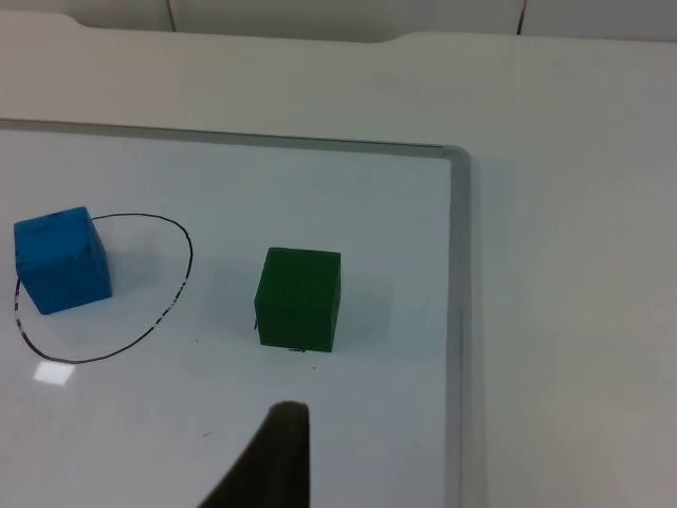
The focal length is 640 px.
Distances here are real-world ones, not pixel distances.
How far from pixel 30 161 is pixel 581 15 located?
56.8 cm

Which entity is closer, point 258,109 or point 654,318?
point 654,318

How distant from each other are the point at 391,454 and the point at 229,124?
36.0cm

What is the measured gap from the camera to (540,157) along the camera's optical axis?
0.560m

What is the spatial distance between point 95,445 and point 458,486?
215 mm

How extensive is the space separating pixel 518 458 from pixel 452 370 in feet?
0.221

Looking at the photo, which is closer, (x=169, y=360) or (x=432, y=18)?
(x=169, y=360)

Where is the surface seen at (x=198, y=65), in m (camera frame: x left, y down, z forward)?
(0.145, -0.216, 0.676)

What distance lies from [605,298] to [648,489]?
13.8 centimetres

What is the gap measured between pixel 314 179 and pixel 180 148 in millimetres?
130

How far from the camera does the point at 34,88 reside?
2.147 ft

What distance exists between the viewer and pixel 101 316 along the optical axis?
0.454m

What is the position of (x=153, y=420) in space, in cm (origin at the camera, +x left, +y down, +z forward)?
(11.3, 9.1, 39.9)

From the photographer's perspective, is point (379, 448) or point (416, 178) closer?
point (379, 448)

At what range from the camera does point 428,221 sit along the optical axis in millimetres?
510

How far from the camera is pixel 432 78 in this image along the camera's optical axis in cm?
64.7

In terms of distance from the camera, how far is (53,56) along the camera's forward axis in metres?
0.695

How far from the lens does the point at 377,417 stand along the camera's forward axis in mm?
395

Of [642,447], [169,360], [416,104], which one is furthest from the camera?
[416,104]

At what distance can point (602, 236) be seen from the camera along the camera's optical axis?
1.622ft

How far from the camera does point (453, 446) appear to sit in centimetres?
38.1

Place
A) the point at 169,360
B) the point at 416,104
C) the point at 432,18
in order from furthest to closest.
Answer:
the point at 432,18 > the point at 416,104 > the point at 169,360

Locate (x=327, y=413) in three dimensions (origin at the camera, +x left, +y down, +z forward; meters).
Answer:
(0.006, 0.087, 0.399)
